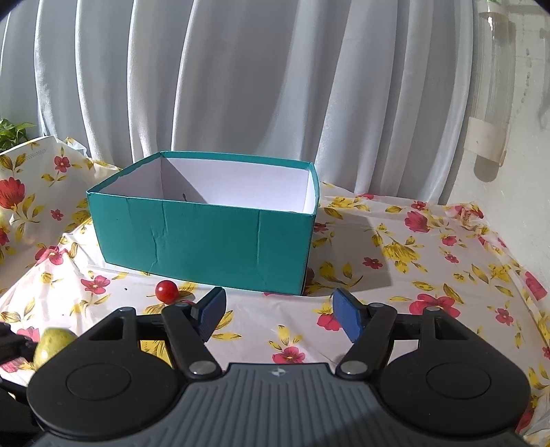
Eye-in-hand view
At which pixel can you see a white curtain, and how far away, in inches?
[240, 86], 19.5 inches
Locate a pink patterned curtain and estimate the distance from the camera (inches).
I can't find the pink patterned curtain in this picture.
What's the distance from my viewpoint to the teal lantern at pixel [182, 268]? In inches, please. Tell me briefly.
The camera can't see the teal lantern from here.
